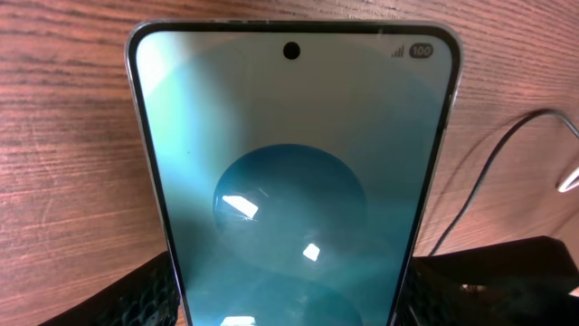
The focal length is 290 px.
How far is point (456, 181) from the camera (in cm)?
23.5
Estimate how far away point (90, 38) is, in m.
0.07
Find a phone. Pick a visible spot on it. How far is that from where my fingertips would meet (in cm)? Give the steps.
Where the fingertips would meet: at (287, 267), depth ≈ 9.5 cm
Phone: at (292, 109), depth ≈ 6.1 cm
Forward = object depth − fingertip depth = 6.1 − 9.5 = -3.4 cm
Right of the fingertips ≈ 0.1 cm
Down from the fingertips ≈ -4.5 cm
Total distance = √(forward² + right² + down²) = √((-3.4)² + 0.1² + (-4.5)²) = 5.6 cm
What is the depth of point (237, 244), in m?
0.08
